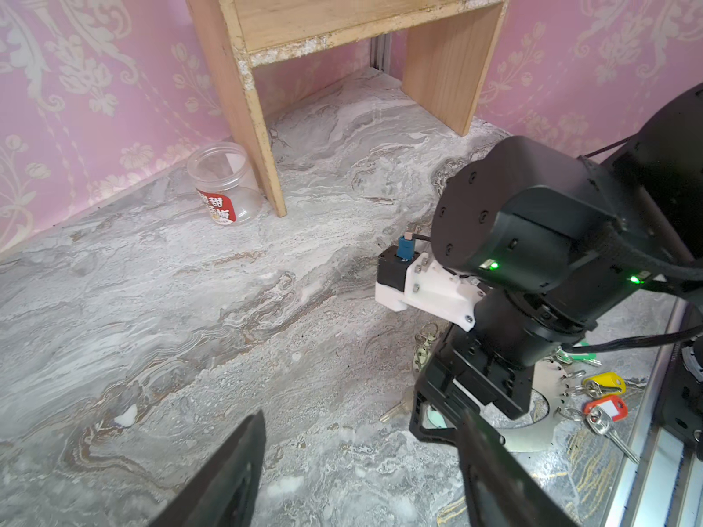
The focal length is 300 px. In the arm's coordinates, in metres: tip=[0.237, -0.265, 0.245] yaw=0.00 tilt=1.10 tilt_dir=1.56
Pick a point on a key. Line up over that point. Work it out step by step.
Key: at (599, 423)
Where the gripper would land: (351, 472)
Gap right in the picture ≈ 0.259 m
Gap up in the picture ≈ 0.037 m
Picture right, in the arm's axes = (cos(yaw), sin(yaw)) = (cos(0.00), sin(0.00)) = (1.000, 0.000)
Picture up, in the arm's axes = (-sin(yaw), cos(yaw)) = (0.000, 1.000)
Move = gap right × picture right + gap up × picture up = 0.259 × (1.000, 0.000) + 0.037 × (0.000, 1.000) = (0.259, 0.037) m
Goal = tip + move = (0.237, -0.265) + (0.259, 0.037) = (0.496, -0.228) m
Length of the move = √(0.259² + 0.037²) = 0.262 m
Lined up before moving (within 0.02 m)? 0.262 ≥ 0.02, so no
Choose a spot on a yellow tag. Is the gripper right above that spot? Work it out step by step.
Yellow tag: at (608, 379)
Where the gripper would land: (351, 472)
Gap right in the picture ≈ 0.287 m
Gap up in the picture ≈ 0.078 m
Picture right, in the arm's axes = (cos(yaw), sin(yaw)) = (cos(0.00), sin(0.00)) = (1.000, 0.000)
Picture up, in the arm's axes = (-sin(yaw), cos(yaw)) = (0.000, 1.000)
Move = gap right × picture right + gap up × picture up = 0.287 × (1.000, 0.000) + 0.078 × (0.000, 1.000) = (0.287, 0.078) m
Goal = tip + move = (0.237, -0.265) + (0.287, 0.078) = (0.524, -0.187) m
Length of the move = √(0.287² + 0.078²) = 0.297 m
Lined up (within 0.02 m)? 0.297 ≥ 0.02, so no
